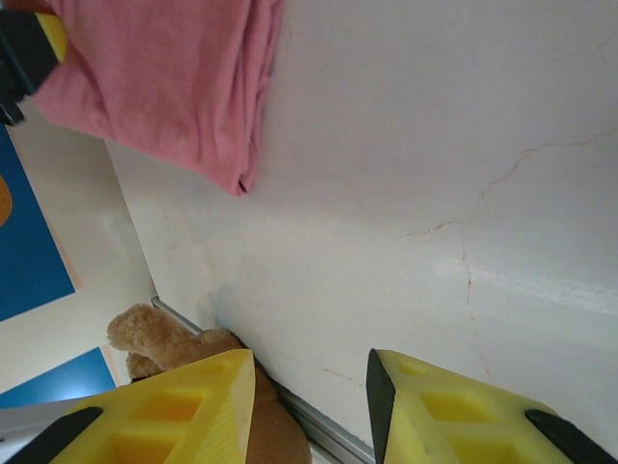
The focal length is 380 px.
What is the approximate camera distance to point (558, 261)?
0.550 ft

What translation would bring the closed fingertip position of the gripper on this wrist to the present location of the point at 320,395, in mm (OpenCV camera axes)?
(12, 133, 292)

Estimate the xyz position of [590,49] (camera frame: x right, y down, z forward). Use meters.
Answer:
(0.102, -0.065, 0.135)

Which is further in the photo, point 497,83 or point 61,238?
point 61,238

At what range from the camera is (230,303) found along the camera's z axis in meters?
0.48

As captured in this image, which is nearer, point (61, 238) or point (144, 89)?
point (144, 89)

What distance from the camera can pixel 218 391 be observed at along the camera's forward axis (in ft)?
0.23

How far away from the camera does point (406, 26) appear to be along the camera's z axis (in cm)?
18.4

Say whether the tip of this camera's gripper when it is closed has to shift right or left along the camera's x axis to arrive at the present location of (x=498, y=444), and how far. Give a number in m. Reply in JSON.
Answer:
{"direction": "right", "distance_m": 0.028}

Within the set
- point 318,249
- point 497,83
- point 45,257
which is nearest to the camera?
point 497,83

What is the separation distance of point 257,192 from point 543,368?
246 mm

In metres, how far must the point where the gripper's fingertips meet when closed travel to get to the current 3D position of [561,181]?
0.13

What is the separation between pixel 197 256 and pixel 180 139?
0.735 feet

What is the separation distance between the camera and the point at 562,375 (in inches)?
7.26

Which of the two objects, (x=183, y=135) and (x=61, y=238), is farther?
(x=61, y=238)

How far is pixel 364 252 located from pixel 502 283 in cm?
9.2

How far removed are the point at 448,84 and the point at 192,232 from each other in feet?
1.29

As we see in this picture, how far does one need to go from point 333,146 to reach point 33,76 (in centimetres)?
23.2

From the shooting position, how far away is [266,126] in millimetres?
295

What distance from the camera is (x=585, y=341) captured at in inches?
6.72

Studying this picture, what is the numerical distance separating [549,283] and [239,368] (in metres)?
0.16

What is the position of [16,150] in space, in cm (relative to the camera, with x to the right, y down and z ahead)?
(-49.5, -13.9, 64.1)

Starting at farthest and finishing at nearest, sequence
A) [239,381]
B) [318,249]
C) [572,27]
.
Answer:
[318,249] > [572,27] > [239,381]

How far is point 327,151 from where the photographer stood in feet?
0.83

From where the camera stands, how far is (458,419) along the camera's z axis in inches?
2.84

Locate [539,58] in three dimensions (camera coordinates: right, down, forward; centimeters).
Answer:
(9.1, -6.8, 14.7)

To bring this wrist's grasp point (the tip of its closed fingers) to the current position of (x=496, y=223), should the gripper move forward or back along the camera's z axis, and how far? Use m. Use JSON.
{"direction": "forward", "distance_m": 0.089}
